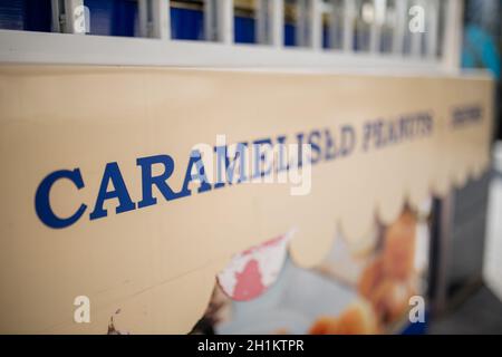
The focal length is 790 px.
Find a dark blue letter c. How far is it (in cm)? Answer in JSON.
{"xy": [46, 201], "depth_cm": 129.0}
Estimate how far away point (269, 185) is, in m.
1.654
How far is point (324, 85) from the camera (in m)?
1.790
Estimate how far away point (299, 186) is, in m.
1.732
